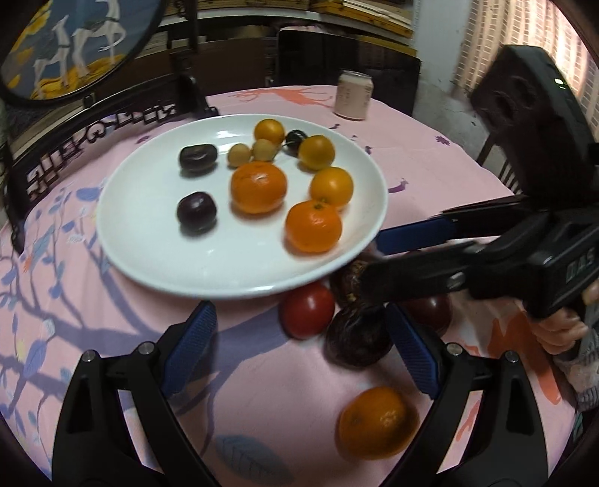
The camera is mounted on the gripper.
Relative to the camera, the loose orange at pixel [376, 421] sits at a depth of 7.2 cm.
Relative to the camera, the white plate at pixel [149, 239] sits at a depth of 15.0 cm.
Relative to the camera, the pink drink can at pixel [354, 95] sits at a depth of 34.3 cm.
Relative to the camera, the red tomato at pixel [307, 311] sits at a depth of 11.4 cm.
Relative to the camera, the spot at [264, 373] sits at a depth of 11.1 cm.
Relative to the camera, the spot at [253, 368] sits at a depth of 11.3 cm.
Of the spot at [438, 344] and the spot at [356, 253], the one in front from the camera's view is the spot at [438, 344].
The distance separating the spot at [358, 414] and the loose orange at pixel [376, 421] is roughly 0.9 cm.
